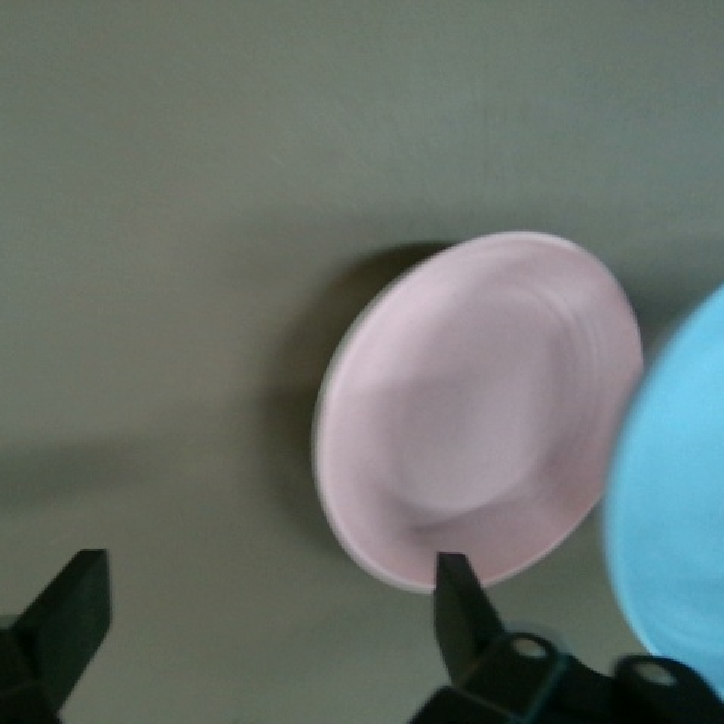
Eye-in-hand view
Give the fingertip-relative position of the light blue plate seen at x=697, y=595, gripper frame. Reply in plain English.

25.1 centimeters to the right, 9.5 centimeters down and 18.7 centimeters forward, gripper frame.

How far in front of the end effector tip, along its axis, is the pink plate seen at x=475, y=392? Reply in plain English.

17.0 centimeters ahead.

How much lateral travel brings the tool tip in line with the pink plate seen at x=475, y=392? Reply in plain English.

About 10.5 centimeters to the right.

